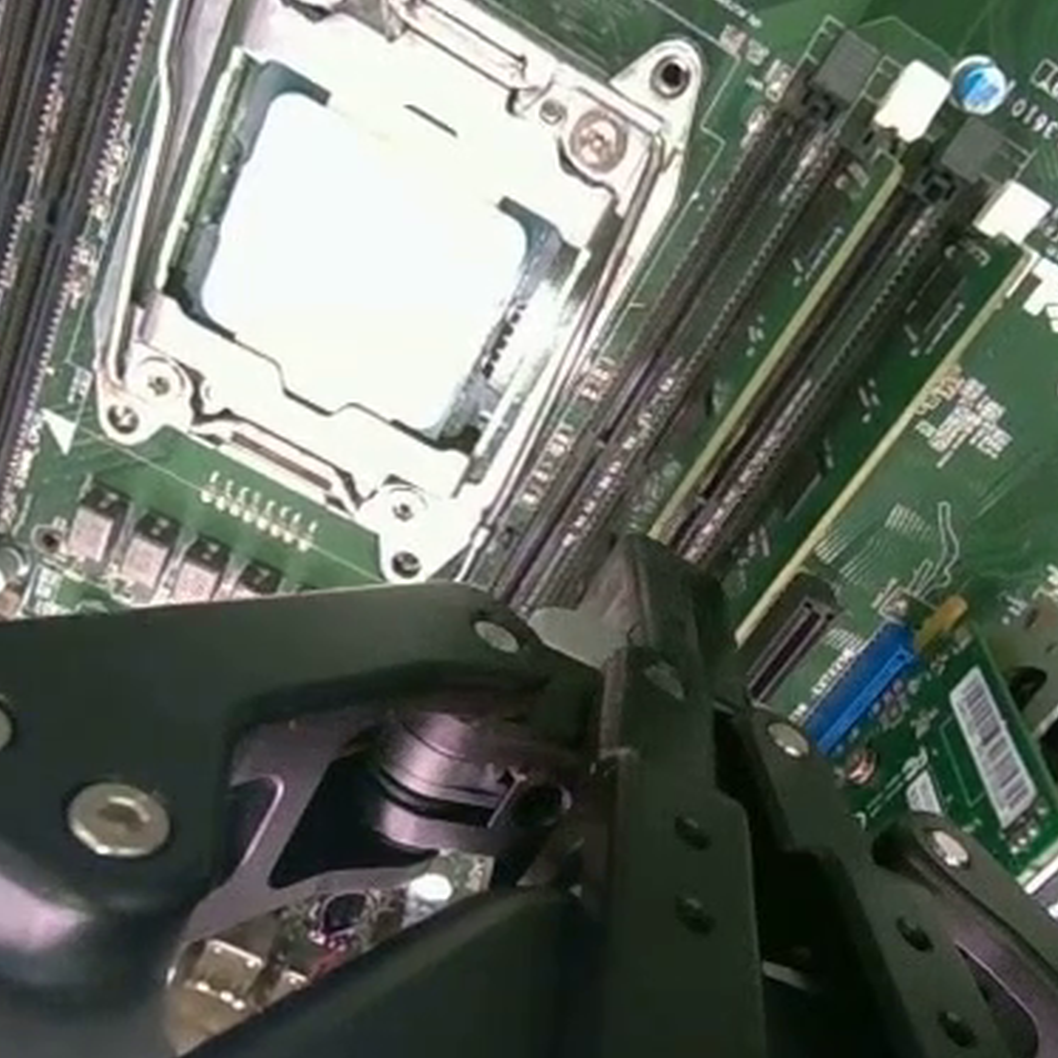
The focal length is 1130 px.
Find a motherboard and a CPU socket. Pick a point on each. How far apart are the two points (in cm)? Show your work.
Motherboard: pixel (1028, 333), depth ≈ 18.1 cm
CPU socket: pixel (387, 231), depth ≈ 17.3 cm
Gap in the image plane ≈ 10.3 cm
Depth gap = 18.1 − 17.3 = 0.8 cm
Total distance = √(gap in the image plane² + depth gap²) = √(10.3² + 0.8²) = 10.3 cm
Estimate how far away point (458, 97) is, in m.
0.163
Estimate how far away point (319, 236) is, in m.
0.174
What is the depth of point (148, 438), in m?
0.201
